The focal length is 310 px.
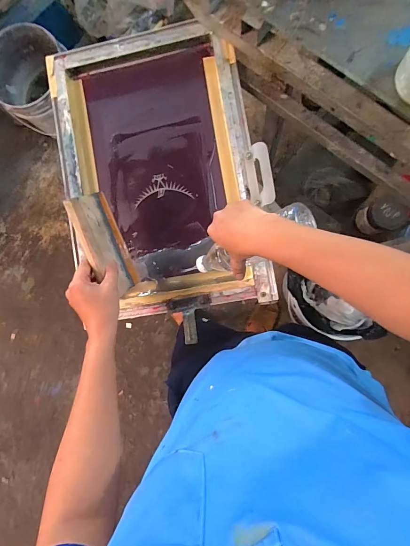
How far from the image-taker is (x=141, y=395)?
1.36 meters

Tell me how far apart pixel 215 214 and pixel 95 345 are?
0.846 feet

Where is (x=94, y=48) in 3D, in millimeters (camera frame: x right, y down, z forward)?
(-227, -464, 649)

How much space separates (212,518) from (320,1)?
0.71 meters

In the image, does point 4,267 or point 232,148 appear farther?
point 4,267

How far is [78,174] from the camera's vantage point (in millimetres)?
658

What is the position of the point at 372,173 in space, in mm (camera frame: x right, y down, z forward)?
(330, -197, 619)

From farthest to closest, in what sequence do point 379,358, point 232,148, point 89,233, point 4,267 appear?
point 4,267
point 379,358
point 232,148
point 89,233

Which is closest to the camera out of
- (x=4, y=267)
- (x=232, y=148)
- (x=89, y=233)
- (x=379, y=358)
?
(x=89, y=233)

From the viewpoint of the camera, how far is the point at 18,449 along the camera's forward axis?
1.40 m

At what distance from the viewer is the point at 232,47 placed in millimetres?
624

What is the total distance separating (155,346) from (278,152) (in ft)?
3.02

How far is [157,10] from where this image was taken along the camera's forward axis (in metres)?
1.23

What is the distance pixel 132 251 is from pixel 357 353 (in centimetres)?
98.3

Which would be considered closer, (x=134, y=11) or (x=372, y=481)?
(x=372, y=481)

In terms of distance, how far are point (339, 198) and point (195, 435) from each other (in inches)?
45.28

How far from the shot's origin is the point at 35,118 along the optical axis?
1.19m

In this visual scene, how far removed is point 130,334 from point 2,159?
3.153 ft

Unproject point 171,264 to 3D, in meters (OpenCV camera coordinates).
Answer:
(-0.070, -0.018, 0.654)

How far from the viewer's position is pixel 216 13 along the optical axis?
58.3 cm

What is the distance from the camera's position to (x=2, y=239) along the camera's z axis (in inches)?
56.89

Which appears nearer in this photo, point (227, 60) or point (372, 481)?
point (372, 481)

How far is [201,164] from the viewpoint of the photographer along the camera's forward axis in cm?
65.0
